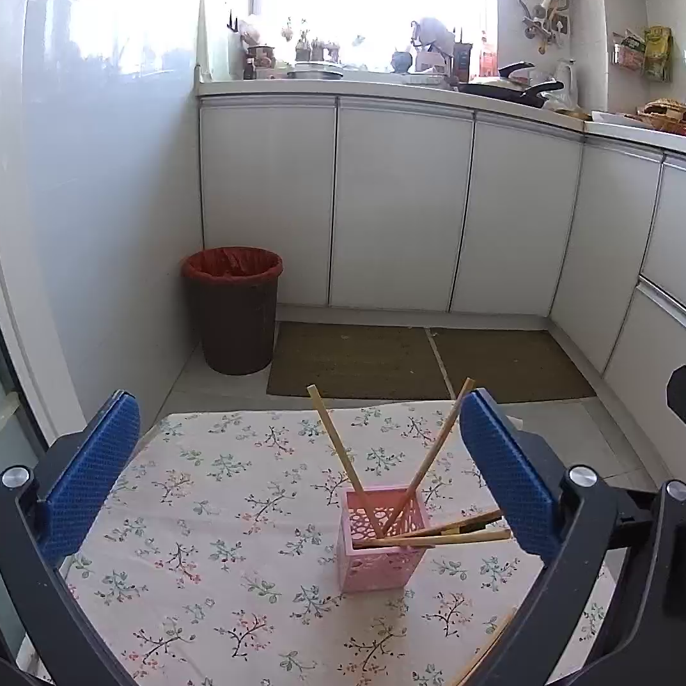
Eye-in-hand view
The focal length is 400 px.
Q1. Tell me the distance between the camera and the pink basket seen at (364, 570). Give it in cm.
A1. Roughly 28.8cm.

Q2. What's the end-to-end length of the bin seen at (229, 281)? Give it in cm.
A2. Looks like 37.2cm.

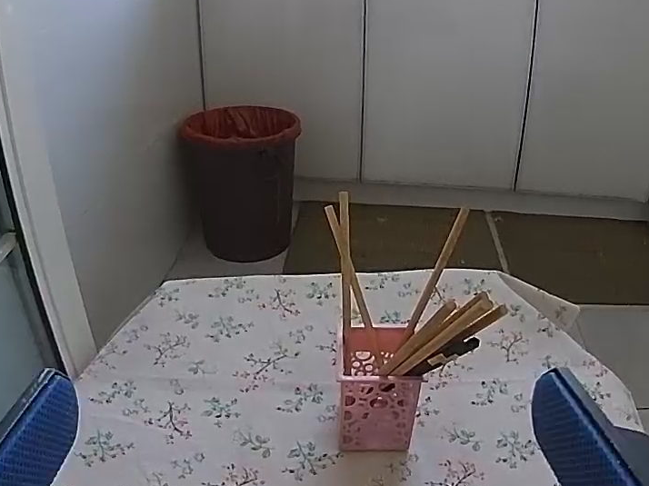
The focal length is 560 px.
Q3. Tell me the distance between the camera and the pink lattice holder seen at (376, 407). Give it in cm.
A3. Roughly 47.2cm.

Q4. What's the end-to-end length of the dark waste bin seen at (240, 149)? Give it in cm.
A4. Looks like 36.9cm.

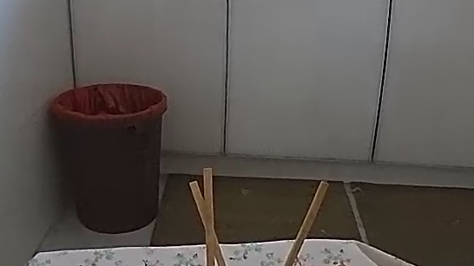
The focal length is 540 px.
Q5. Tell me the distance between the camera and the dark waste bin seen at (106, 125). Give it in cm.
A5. Roughly 112.1cm.

